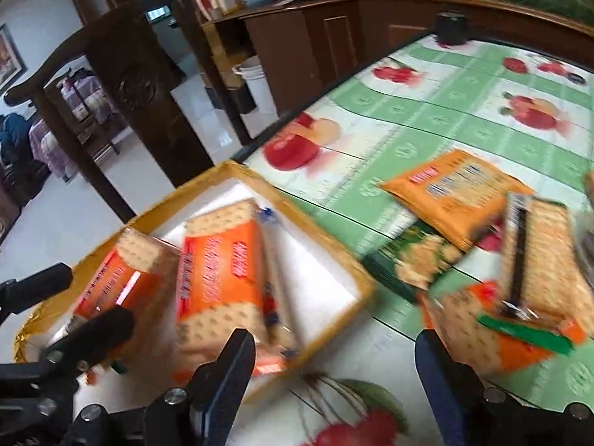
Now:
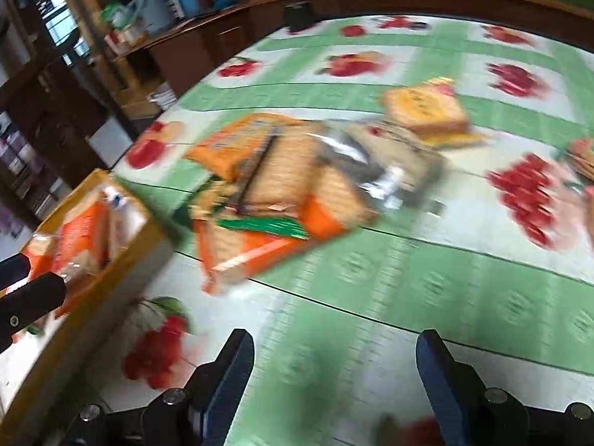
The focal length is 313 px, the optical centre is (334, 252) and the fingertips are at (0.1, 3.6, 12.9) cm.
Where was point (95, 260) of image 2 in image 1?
[265, 321]
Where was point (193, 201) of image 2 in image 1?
[400, 255]
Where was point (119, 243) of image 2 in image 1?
[283, 287]
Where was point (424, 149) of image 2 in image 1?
out of view
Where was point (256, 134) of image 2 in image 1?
[480, 188]
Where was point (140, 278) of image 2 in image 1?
[326, 350]
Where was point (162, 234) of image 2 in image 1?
[372, 301]
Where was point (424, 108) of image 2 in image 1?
out of view
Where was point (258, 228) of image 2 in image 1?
[528, 337]
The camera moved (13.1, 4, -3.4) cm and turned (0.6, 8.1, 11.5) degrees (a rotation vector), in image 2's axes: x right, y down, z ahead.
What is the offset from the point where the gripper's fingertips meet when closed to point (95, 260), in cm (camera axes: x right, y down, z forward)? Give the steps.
In image 1: (265, 321)
Lens distortion: too large to triangulate
Depth by eye ≈ 18.4 cm
Right of the camera ≈ -17.9 cm
Down from the camera ≈ 0.6 cm
Offset = (right, down, depth) - fingertips = (-17.9, 0.6, 18.4) - (0.1, 3.6, 12.9) = (-18.0, -3.0, 5.5) cm
Between the fingers? no
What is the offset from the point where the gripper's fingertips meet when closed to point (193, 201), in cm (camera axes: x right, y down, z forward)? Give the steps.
In image 1: (400, 255)
Lens distortion: too large to triangulate
Depth by eye ≈ 24.1 cm
Right of the camera ≈ -11.8 cm
Down from the camera ≈ -4.3 cm
Offset = (right, down, depth) - fingertips = (-11.8, -4.3, 24.1) - (0.1, 3.6, 12.9) = (-11.9, -7.9, 11.2) cm
Between the fingers? no
